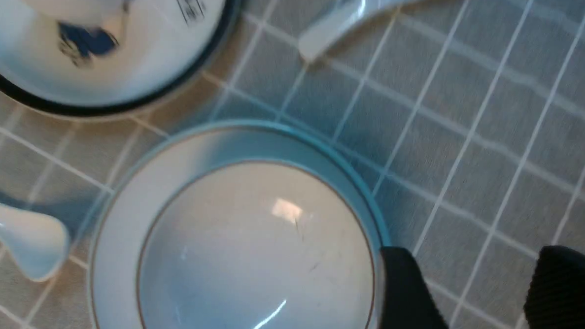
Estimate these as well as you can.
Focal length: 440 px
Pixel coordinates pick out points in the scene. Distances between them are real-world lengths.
Please compute the straight-line distance between the spot at pixel column 187, row 320 and the spot at pixel column 527, row 206.

22.3 centimetres

how about the spot at pixel column 363, row 322, is it farther than 48 centimetres from the camera
Return a boolean.

false

The spot at pixel column 282, row 247 is how far from the camera?

26.5 centimetres

how far apart the spot at pixel column 212, row 298 and the spot at pixel column 363, row 322

8.7 centimetres

Is the spot at pixel column 42, row 115 nearer to the point the photo was taken from than the spot at pixel column 212, row 298? Return a boolean.

false

Is the spot at pixel column 416, row 49 less than 60 centimetres out from the lens? Return a boolean.

true

Could you tell me how far apart the spot at pixel column 416, row 49 and the spot at pixel column 42, row 115 really are?

25.5 centimetres

